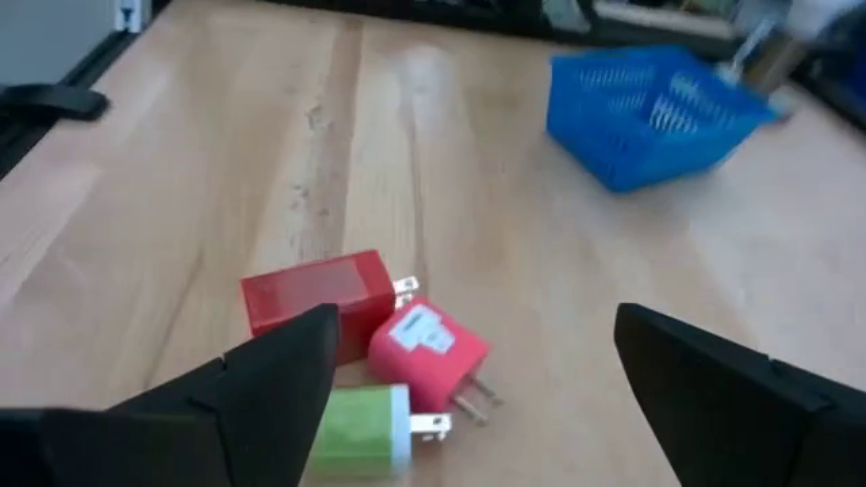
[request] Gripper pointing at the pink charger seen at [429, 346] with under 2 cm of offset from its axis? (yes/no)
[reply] No
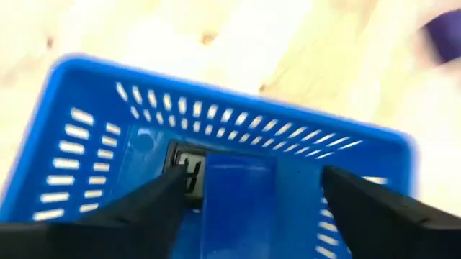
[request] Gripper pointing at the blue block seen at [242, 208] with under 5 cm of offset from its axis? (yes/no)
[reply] Yes
